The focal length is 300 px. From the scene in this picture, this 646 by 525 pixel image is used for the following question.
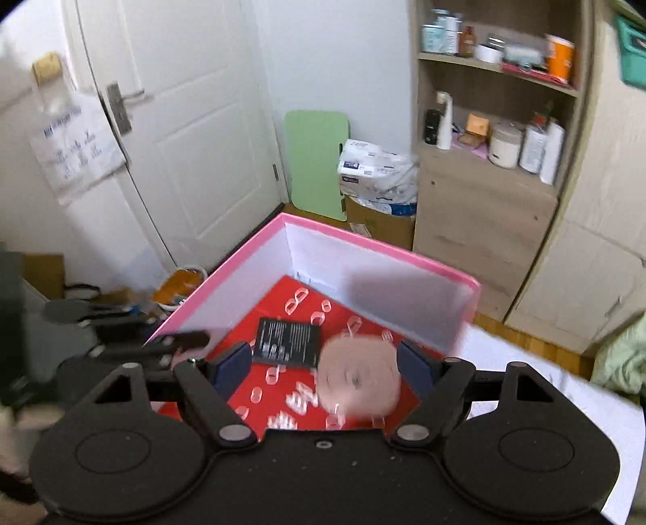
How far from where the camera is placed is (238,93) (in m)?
1.190

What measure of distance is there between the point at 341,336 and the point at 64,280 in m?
1.088

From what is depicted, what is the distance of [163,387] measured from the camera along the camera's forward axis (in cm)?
8.0

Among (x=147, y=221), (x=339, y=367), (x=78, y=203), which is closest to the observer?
(x=339, y=367)

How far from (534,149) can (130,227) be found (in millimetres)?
1443

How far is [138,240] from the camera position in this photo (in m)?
1.056

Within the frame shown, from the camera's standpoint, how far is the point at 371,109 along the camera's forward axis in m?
1.184

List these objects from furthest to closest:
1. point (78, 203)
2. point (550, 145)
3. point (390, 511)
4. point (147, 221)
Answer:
point (147, 221), point (78, 203), point (550, 145), point (390, 511)

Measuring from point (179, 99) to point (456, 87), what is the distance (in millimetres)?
1070

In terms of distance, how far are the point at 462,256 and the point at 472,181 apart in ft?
1.030

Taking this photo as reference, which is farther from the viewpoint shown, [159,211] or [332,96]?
[332,96]

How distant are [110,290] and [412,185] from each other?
1299 millimetres

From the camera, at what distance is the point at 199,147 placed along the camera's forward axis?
114.2 centimetres

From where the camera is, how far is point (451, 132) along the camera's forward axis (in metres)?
0.815

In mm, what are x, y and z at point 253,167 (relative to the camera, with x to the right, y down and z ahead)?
(-364, -579, 1476)

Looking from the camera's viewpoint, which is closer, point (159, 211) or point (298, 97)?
point (159, 211)

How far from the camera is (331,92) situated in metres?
1.218

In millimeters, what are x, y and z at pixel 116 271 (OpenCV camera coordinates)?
(-832, -26, 1010)

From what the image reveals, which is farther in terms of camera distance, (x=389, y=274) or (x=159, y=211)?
(x=159, y=211)

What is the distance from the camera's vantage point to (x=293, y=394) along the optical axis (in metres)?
0.267

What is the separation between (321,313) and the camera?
32.7 cm

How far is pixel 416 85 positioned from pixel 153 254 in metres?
1.180

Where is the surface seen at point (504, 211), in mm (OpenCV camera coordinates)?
(572, -209, 807)
